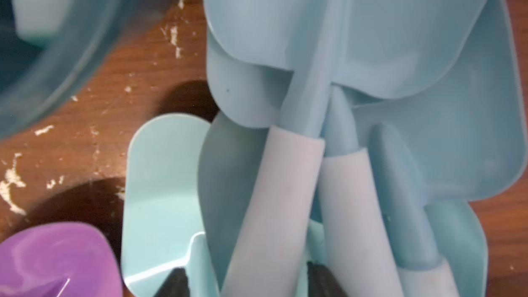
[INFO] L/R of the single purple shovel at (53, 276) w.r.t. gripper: Left.
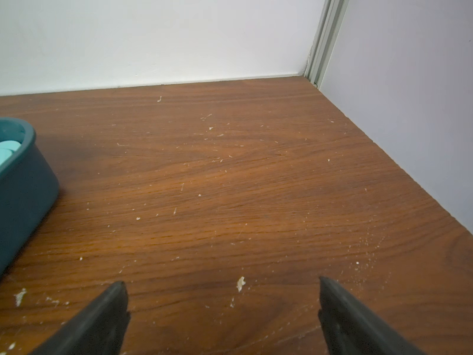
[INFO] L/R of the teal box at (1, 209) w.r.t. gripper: Left.
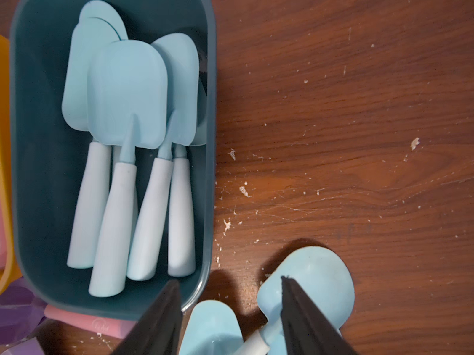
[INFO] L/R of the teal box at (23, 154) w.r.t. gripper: Left.
